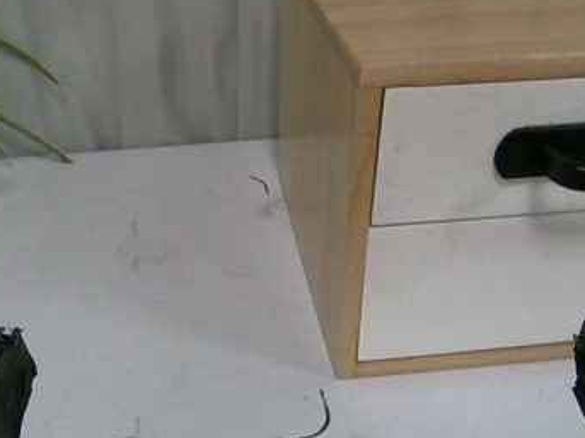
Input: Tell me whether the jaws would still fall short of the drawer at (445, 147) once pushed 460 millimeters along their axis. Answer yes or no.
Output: no
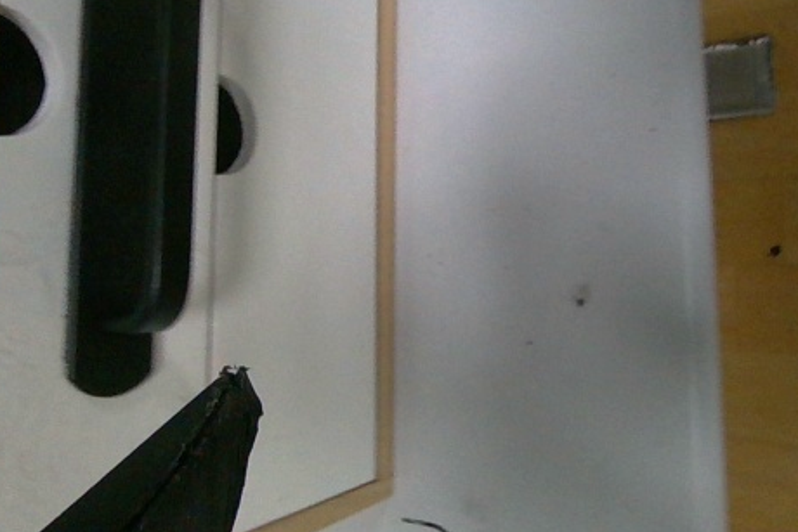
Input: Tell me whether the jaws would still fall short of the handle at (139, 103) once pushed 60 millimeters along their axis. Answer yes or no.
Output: yes
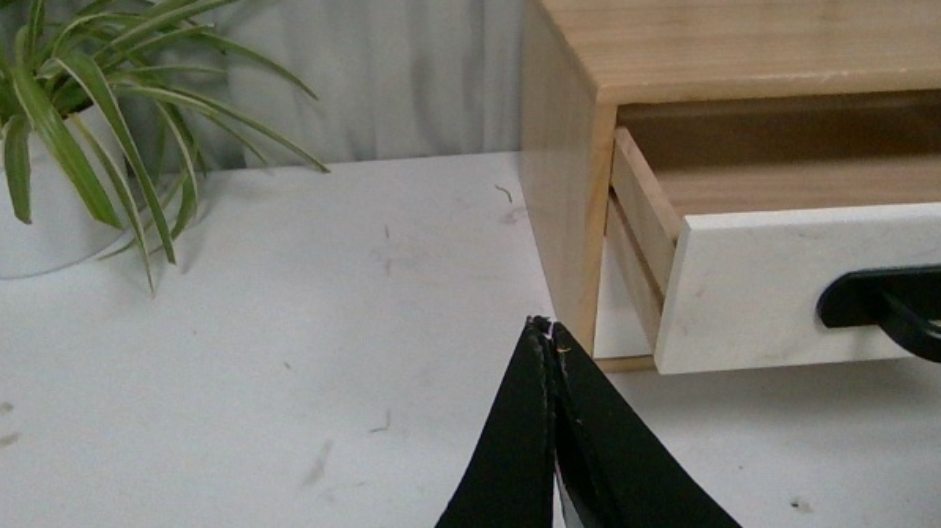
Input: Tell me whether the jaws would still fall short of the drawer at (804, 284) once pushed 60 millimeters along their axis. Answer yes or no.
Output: yes
